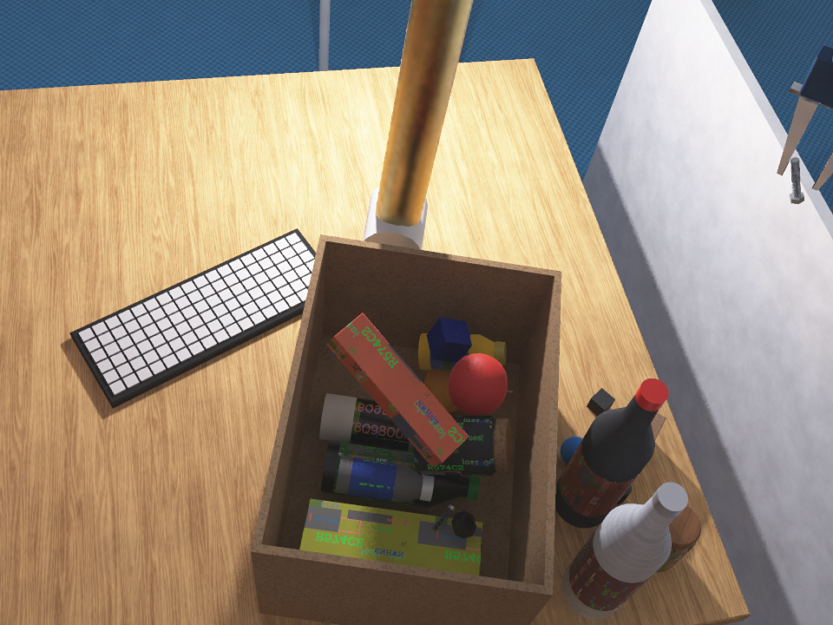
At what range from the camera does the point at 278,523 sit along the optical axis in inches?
41.06

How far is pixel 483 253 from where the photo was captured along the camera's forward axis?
4.609ft

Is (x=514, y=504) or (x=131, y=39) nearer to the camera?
(x=514, y=504)

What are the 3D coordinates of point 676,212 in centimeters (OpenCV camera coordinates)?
(46.1, -17.8, 162.0)

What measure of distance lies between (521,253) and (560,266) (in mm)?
63

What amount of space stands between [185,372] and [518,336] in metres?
0.455

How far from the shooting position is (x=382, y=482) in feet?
3.520

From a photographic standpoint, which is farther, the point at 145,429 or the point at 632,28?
the point at 632,28

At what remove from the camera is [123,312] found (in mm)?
1261

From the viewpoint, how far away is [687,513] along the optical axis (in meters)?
1.097

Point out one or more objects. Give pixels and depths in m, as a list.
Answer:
- bolt [796,182]: 1.082 m

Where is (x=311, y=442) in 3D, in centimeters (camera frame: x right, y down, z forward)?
(-13.7, 17.0, 119.9)

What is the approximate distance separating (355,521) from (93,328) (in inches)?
18.55

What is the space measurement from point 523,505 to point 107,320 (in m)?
0.615

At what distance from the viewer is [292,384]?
99.9 centimetres

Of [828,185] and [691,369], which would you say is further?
[828,185]

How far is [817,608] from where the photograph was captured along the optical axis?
4.387ft

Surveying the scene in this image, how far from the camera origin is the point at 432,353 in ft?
3.739
